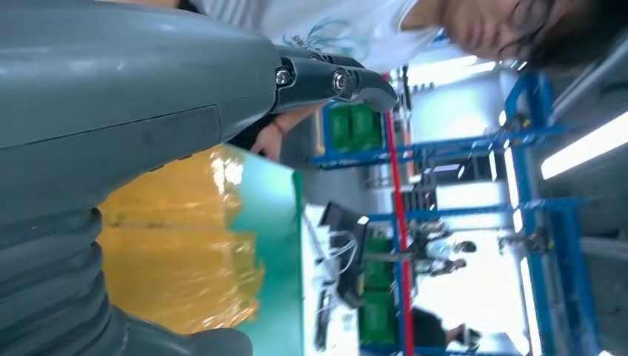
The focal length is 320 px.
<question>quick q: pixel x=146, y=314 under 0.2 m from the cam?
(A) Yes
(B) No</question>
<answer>B</answer>
